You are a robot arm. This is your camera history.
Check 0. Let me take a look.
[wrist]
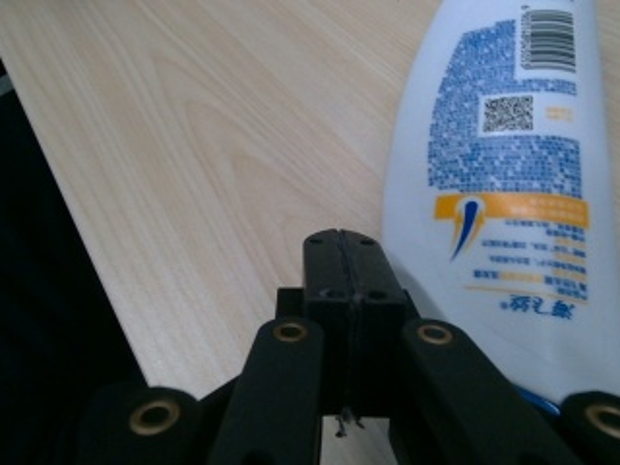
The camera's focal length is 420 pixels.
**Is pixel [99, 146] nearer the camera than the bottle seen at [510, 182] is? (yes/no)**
no

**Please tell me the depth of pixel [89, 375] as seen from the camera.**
27.1 cm

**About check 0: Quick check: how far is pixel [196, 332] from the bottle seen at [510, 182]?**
10.6 cm

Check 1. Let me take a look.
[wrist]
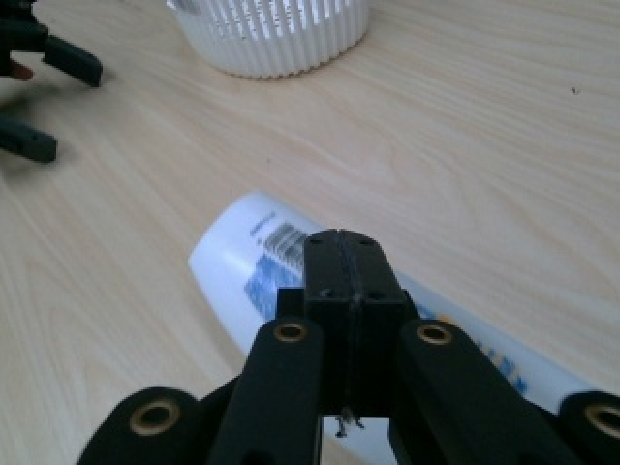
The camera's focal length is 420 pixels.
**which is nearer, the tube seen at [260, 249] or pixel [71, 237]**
the tube seen at [260, 249]

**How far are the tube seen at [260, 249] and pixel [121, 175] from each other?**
14.5 cm

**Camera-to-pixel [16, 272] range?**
22.9 cm

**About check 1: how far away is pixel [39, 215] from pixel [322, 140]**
17.9 cm

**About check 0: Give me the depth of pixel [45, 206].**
28.7 cm

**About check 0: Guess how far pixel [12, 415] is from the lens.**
23.4 cm

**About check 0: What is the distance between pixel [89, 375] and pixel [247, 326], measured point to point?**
19.2 cm

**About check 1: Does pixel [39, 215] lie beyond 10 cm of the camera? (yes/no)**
yes

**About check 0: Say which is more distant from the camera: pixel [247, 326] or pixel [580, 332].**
pixel [247, 326]

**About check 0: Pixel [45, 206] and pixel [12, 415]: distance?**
13.5 cm

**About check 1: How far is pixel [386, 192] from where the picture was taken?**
21.3 cm

